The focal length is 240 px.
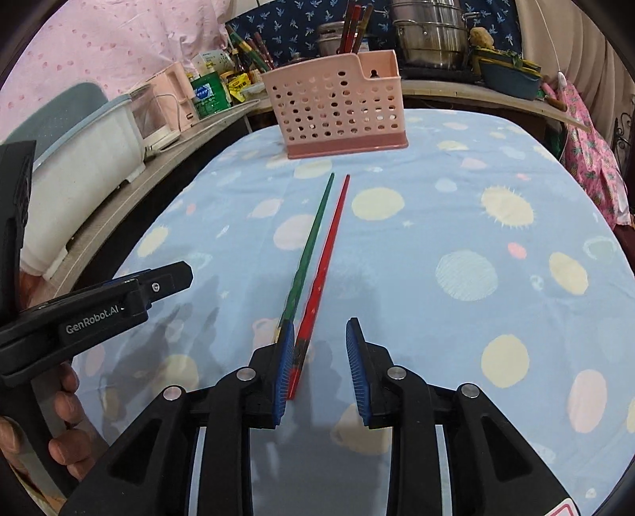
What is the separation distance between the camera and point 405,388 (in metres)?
0.068

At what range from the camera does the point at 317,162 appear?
0.322m

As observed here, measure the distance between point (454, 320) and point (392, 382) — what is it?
9.2 centimetres

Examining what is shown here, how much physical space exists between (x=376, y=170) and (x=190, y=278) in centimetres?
23.4

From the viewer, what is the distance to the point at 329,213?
23.9 centimetres

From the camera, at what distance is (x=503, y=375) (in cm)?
10.5

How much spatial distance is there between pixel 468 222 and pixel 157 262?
0.351 m

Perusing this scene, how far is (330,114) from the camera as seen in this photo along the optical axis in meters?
0.290

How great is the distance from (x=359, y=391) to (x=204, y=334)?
146 mm

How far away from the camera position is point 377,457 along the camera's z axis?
0.325 feet

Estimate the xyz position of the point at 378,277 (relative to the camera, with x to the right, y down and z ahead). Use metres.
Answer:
(0.044, 0.008, 0.177)

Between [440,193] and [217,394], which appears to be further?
[440,193]

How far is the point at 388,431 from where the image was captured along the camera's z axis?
0.108 metres

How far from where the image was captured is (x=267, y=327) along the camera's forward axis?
17.1 cm

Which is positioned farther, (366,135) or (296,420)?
(366,135)

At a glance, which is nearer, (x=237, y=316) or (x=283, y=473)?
(x=283, y=473)

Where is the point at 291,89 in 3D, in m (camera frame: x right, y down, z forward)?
(-0.038, -0.240, 0.271)

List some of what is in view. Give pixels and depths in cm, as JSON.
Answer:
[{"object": "perforated pink plastic holder", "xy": [337, 106], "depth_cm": 27.9}, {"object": "red chopstick", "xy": [326, 253], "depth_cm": 20.1}]
